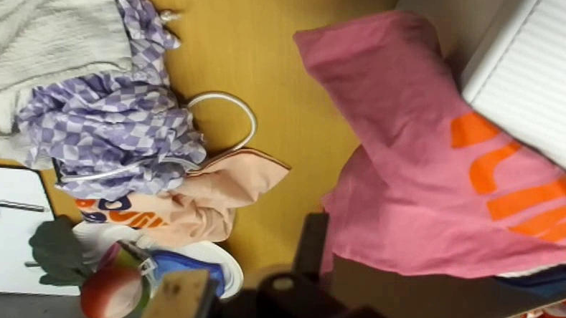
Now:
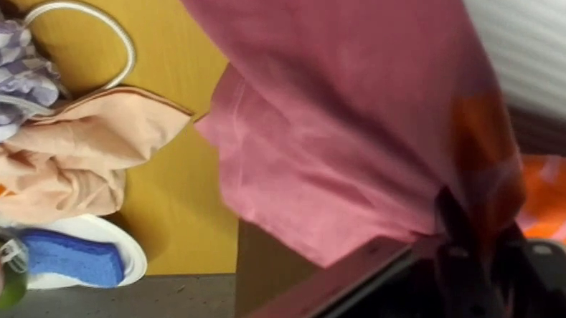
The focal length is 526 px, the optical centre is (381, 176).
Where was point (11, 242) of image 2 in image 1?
[148, 260]
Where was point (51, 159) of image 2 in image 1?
[193, 200]
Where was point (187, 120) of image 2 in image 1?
[286, 173]
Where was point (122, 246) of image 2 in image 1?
[226, 266]
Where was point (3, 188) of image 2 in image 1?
[161, 220]
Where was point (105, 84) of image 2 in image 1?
[233, 147]
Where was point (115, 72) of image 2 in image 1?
[240, 139]
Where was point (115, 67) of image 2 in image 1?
[241, 135]
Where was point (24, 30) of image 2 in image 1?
[189, 113]
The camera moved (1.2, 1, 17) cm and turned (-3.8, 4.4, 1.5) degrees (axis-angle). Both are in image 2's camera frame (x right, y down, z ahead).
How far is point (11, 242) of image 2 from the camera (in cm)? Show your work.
In image 1: (148, 260)
Lens distortion: small
Without the rotation = (148, 260) rotated by (3.8, -4.4, -1.5) degrees = (102, 234)
Shift in x = 102 - 11 = 91 px
Pixels from centre = 102 - 381 = -279 px
Depth = (focal length * move right - pixels from centre * move ahead) / shift = (526 * 1.2 - (-279) * 17) / 91 = (631.2 - (-4743)) / 91 = 5374.2 / 91 = 59.1 cm
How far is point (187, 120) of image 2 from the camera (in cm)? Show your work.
In image 1: (286, 173)
Lens distortion: small
Without the rotation = (286, 173) rotated by (3.8, -4.4, -1.5) degrees = (243, 141)
Shift in x = 243 - 187 = 56 px
Pixels from centre = 243 - 381 = -138 px
Depth = (focal length * move right - pixels from centre * move ahead) / shift = (526 * 1.2 - (-138) * 17) / 56 = (631.2 - (-2346)) / 56 = 2977.2 / 56 = 53.2 cm
